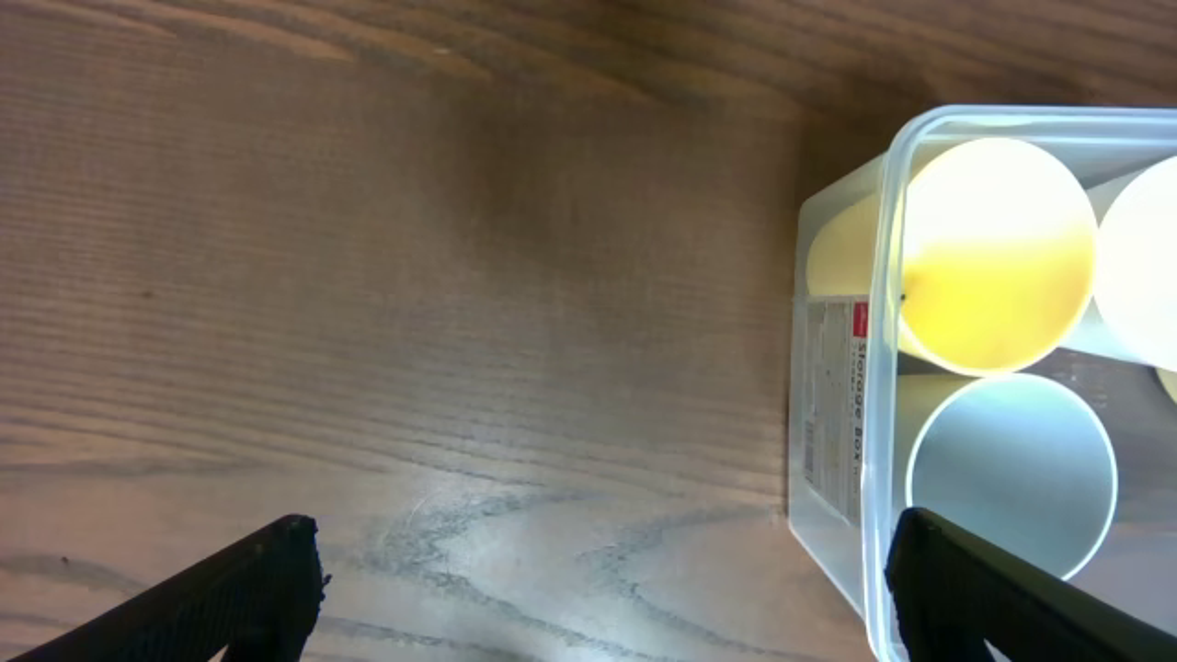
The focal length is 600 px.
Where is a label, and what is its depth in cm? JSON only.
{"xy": [835, 315], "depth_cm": 22.8}
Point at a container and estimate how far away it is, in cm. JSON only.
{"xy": [1109, 140], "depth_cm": 19.7}
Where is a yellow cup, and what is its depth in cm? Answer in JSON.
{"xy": [999, 217], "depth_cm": 21.9}
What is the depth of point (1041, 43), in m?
0.28
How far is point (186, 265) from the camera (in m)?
0.26
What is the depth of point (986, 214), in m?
0.22
